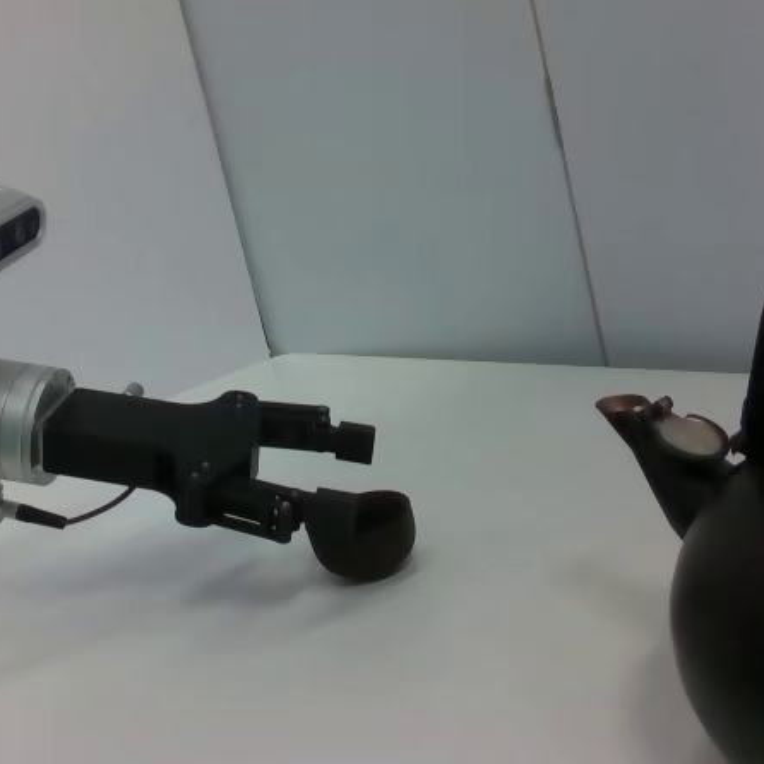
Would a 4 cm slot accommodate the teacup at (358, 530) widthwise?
no
